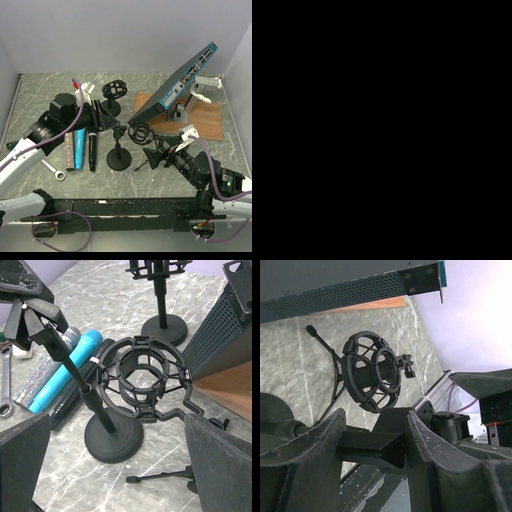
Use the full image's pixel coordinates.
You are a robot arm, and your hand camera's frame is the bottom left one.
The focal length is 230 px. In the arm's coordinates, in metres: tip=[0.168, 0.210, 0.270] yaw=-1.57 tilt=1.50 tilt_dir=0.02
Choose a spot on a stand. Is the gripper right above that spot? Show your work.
Stand: at (96, 404)
Spot straight below the gripper: (157, 499)
Gap right in the picture ≈ -0.059 m
Gap up in the picture ≈ 0.091 m
Picture right, in the arm's axes = (cos(yaw), sin(yaw)) = (cos(-1.57), sin(-1.57)) = (0.001, -1.000)
Picture up, in the arm's axes = (-sin(yaw), cos(yaw)) = (1.000, 0.001)
Move = gap right × picture right + gap up × picture up = -0.059 × (0.001, -1.000) + 0.091 × (1.000, 0.001) = (0.091, 0.059) m
New position = tip + move = (0.168, 0.210) + (0.091, 0.059) = (0.259, 0.269) m
Length of the move = √(0.091² + 0.059²) = 0.108 m
Lined up (within 0.02 m)? 0.108 ≥ 0.02, so no
